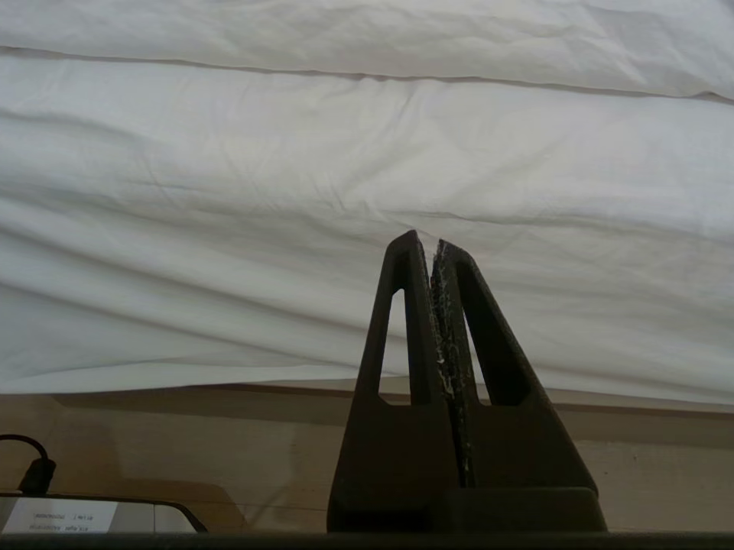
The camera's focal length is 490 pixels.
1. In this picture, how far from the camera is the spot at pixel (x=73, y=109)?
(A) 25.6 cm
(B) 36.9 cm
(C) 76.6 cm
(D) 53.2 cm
B
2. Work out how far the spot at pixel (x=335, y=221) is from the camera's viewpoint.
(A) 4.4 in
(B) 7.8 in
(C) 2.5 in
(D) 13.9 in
D
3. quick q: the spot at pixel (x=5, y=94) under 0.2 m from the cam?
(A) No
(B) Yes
A
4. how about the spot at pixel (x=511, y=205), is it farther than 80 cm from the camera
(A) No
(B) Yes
A
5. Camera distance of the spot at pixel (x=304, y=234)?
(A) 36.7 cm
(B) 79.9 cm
A
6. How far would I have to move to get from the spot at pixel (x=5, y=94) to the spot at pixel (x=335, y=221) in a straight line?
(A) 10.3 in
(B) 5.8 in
A
